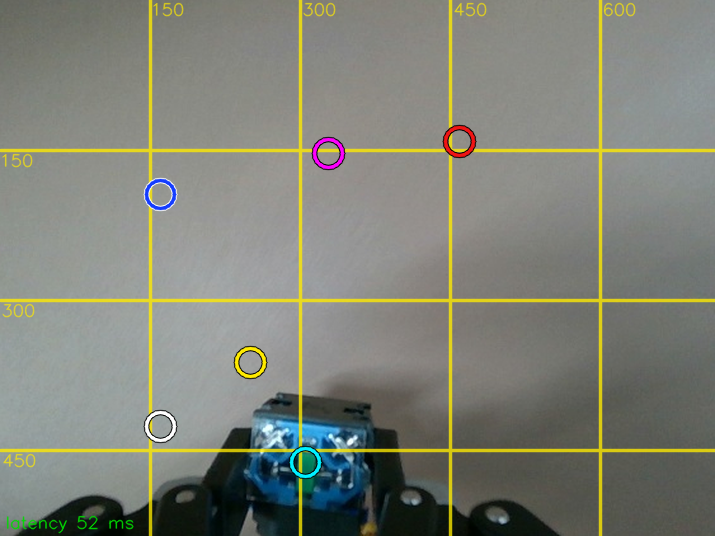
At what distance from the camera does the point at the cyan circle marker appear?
13 cm
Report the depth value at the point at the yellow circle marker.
20 cm
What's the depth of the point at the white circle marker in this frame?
20 cm
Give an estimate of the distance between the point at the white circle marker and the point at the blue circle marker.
10 cm
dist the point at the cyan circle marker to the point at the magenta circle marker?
12 cm
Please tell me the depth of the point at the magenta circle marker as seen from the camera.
20 cm
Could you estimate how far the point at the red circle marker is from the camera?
19 cm
